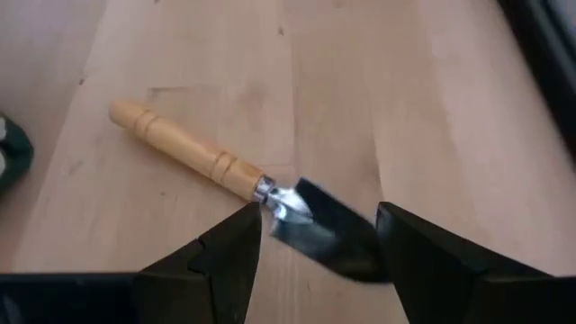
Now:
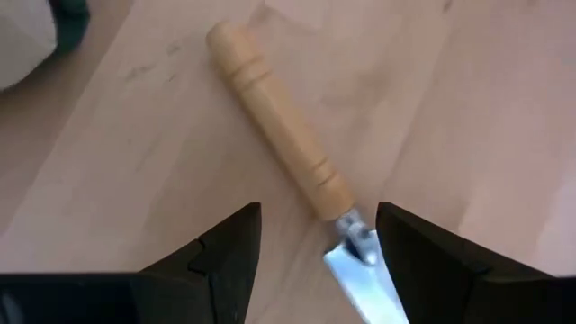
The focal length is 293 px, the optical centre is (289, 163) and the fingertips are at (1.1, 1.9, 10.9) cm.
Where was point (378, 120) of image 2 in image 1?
[266, 115]
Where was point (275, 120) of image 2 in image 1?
[174, 142]
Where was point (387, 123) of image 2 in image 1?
[274, 115]
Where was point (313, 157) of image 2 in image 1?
[212, 154]
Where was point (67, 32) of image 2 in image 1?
[17, 162]
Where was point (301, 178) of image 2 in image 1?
[212, 174]
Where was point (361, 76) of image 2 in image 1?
[240, 96]
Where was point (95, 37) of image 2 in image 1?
[40, 157]
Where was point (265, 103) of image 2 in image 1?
[162, 135]
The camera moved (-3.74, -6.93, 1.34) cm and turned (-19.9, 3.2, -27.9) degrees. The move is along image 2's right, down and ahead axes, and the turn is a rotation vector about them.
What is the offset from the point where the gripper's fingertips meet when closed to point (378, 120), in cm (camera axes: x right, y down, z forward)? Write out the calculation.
Match in image 1: (266, 115)
Lens distortion: small
Corrected for the turn = (266, 115) rotated by (19.9, -3.2, 27.9) degrees = (301, -7)
Disparity in y = -7 - 120 = -127 px
Pixels from centre = -7 - 163 = -170 px
Depth = (focal length * move down - pixels from centre * move ahead) / disparity = (293 * (-6.93) - (-170) * 1.34) / (-127) = (-2030.49 - (-227.8)) / (-127) = -1802.69 / (-127) = 14.2 cm
Right of the camera = (x - centre x) * depth / focal length = (378 - 289) * 14.2 / 293 = 4.3 cm
Down from the camera = (y - centre y) * depth / focal length = (120 - 163) * 14.2 / 293 = -2.1 cm
Offset = (right, down, depth) - fingertips = (4.3, -2.1, 14.2) - (1.1, 1.9, 10.9) = (3.2, -4.0, 3.3) cm
Between the fingers? no
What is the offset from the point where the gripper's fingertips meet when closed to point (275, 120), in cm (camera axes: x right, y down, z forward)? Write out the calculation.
Match in image 1: (174, 142)
Lens distortion: small
Corrected for the turn = (174, 142) rotated by (19.9, -3.2, 27.9) degrees = (193, -32)
Disparity in y = -32 - 120 = -152 px
Pixels from centre = -32 - 163 = -195 px
Depth = (focal length * move down - pixels from centre * move ahead) / disparity = (293 * (-6.93) - (-195) * 1.34) / (-152) = (-2030.49 - (-261.3)) / (-152) = -1769.19 / (-152) = 11.6 cm
Right of the camera = (x - centre x) * depth / focal length = (275 - 289) * 11.6 / 293 = -0.6 cm
Down from the camera = (y - centre y) * depth / focal length = (120 - 163) * 11.6 / 293 = -1.7 cm
Offset = (right, down, depth) - fingertips = (-0.6, -1.7, 11.6) - (1.1, 1.9, 10.9) = (-1.7, -3.6, 0.7) cm
Between the fingers? no
